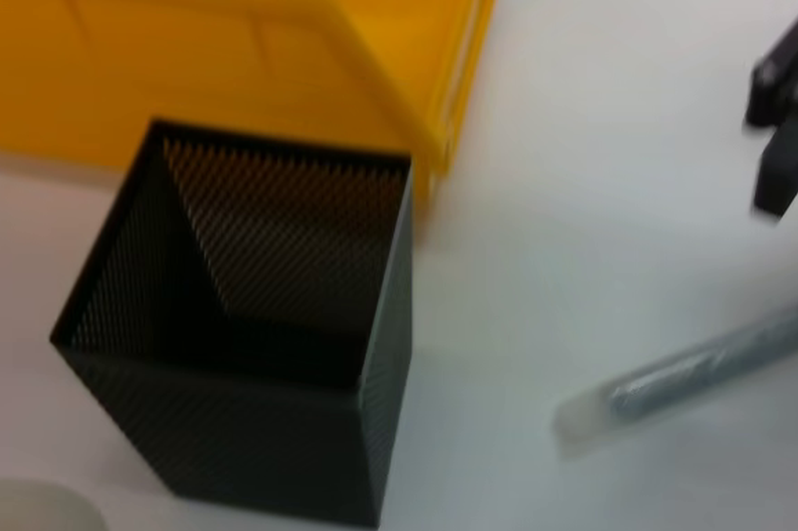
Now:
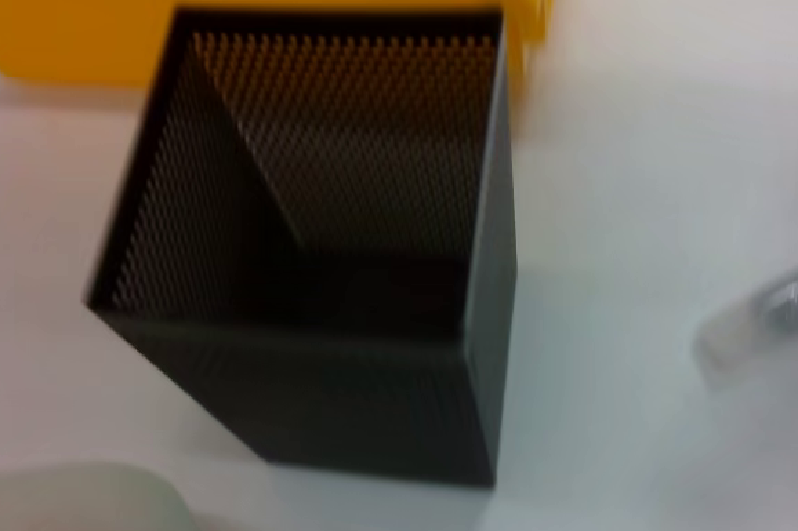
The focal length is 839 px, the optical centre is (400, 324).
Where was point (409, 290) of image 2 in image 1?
[317, 353]
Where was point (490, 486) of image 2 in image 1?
[374, 527]
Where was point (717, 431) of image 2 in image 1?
[566, 493]
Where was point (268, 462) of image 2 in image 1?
[175, 498]
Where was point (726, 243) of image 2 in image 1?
[586, 337]
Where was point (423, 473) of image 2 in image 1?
[315, 514]
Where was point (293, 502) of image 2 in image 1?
out of view
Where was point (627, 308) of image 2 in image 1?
[501, 384]
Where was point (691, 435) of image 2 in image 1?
[544, 495]
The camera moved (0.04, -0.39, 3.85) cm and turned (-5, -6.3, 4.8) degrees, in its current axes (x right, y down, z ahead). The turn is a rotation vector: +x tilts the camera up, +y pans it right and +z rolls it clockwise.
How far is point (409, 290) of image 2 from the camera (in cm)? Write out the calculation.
Match in image 1: (317, 353)
Lens distortion: small
Corrected for the turn = (317, 353) rotated by (5, 6.3, -4.8) degrees = (409, 283)
Parallax in y = 283 − 290 = -7 px, too small to triangulate
Depth ≈ 26.8 cm
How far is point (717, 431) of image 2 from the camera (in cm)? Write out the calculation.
Match in image 1: (566, 493)
Lens distortion: small
Corrected for the turn = (566, 493) rotated by (5, 6.3, -4.8) degrees = (672, 403)
Parallax in x = 672 − 717 = -45 px
Pixels from centre = 672 − 400 = 272 px
Depth = (focal length × move right − pixels from centre × move ahead) / parallax = (839 × 0.04 − 272 × 3.85) / (-45) = (33.56 − 1047.2) / (-45) = -1013.64 / (-45) = 22.5 cm
